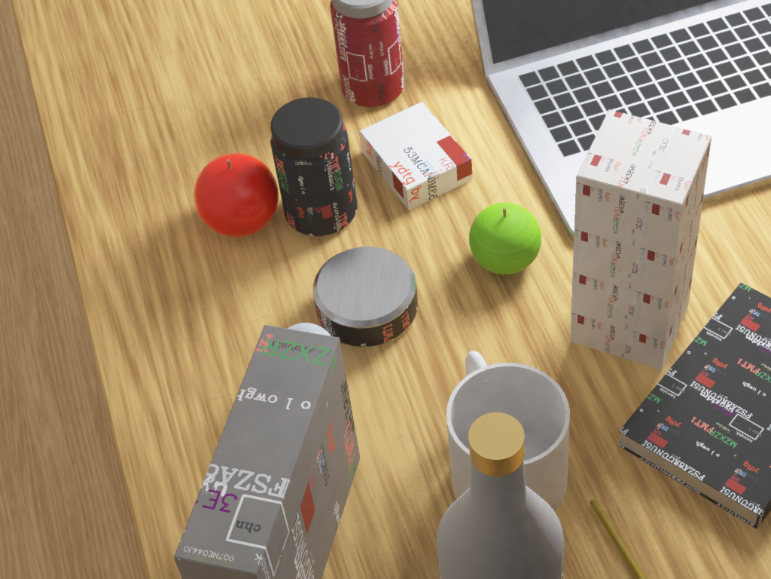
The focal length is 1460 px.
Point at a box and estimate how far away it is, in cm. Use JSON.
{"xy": [415, 155], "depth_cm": 128.8}
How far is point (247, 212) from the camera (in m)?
1.239
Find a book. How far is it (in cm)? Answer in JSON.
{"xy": [715, 412], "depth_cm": 111.0}
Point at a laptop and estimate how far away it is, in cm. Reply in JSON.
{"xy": [632, 72], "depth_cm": 135.4}
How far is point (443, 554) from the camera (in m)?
0.864
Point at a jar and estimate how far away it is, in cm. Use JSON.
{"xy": [313, 166], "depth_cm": 119.9}
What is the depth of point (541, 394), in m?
1.077
